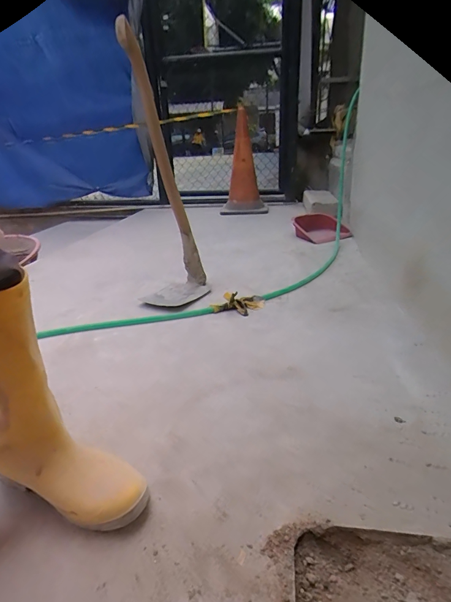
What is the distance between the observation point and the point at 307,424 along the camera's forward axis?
2.074ft

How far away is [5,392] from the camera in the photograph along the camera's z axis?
43.4 centimetres

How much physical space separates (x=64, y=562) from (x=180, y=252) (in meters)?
2.30

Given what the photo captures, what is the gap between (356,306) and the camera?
3.601ft

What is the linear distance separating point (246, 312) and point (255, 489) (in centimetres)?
59.6

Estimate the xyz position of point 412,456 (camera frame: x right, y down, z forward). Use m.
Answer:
(0.295, 0.245, 0.563)

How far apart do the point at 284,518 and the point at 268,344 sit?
456mm

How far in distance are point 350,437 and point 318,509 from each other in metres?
0.14

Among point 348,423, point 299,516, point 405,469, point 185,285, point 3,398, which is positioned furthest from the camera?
point 185,285

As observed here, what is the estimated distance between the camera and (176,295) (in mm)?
1249

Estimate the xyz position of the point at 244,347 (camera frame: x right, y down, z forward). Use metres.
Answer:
(0.049, 0.117, 0.903)

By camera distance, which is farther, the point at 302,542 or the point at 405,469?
the point at 405,469

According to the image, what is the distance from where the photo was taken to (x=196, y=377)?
0.80 m

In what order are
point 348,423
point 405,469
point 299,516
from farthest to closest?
point 348,423, point 405,469, point 299,516

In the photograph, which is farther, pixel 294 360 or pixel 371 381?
pixel 294 360

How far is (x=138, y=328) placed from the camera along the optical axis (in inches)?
39.08

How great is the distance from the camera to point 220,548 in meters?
0.45

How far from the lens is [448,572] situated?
43.2cm

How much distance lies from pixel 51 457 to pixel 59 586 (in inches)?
5.77

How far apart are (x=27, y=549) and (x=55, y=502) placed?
0.06 metres

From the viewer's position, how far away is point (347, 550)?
1.551ft

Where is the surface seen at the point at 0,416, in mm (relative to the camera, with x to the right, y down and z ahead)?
(-288, 148, 457)
